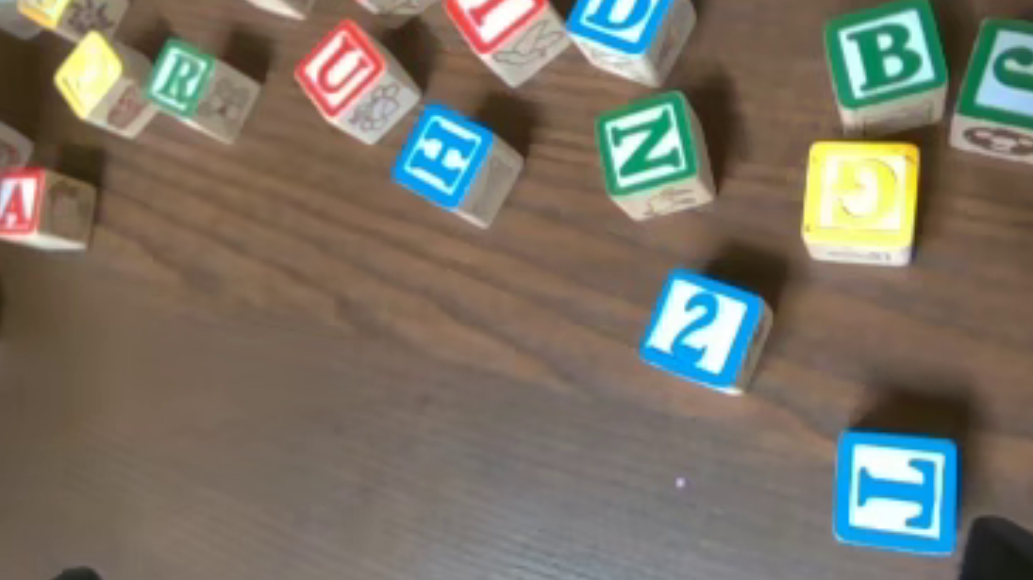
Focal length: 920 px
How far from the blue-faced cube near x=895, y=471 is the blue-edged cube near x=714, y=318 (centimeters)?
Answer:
about 6.5 cm
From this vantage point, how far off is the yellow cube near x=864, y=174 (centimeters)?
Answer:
about 26.3 cm
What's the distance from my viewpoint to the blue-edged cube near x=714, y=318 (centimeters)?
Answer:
about 27.3 cm
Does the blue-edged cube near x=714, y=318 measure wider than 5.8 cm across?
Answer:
nope
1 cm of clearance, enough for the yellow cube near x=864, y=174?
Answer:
nope
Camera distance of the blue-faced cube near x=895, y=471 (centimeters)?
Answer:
about 24.7 cm
